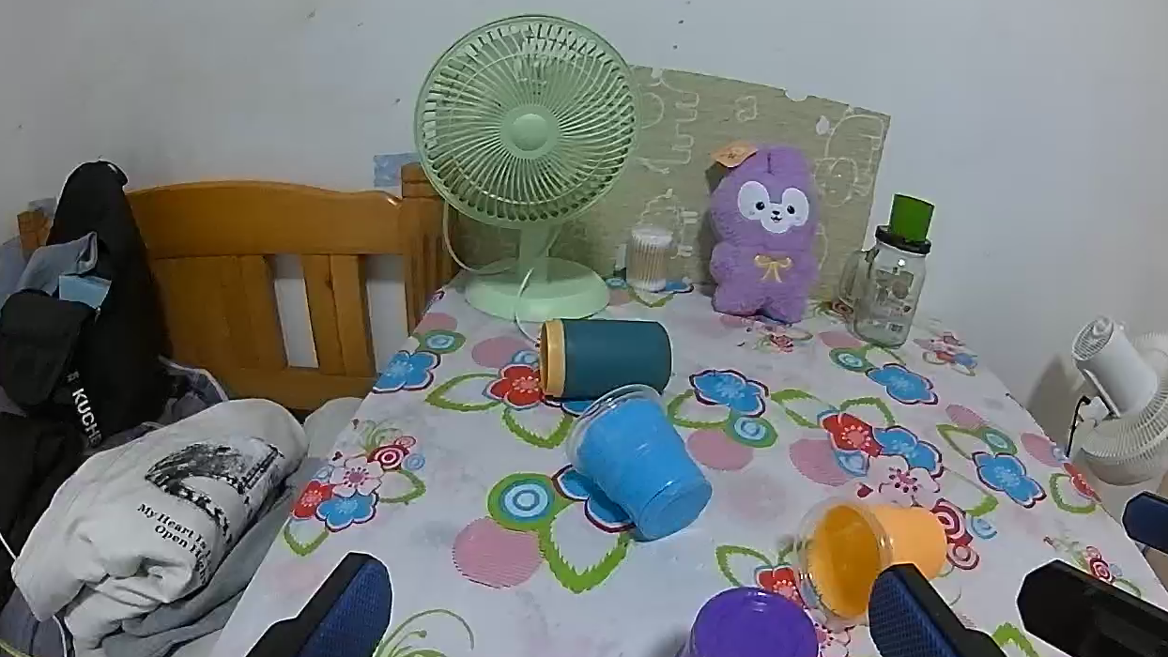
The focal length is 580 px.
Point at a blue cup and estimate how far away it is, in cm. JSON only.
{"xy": [628, 448], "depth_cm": 35.9}
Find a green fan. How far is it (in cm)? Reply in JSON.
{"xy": [529, 104], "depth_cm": 47.3}
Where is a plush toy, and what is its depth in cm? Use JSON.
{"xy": [763, 206], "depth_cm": 66.2}
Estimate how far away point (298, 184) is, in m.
0.697
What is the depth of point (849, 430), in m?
0.502
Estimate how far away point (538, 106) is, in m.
0.476
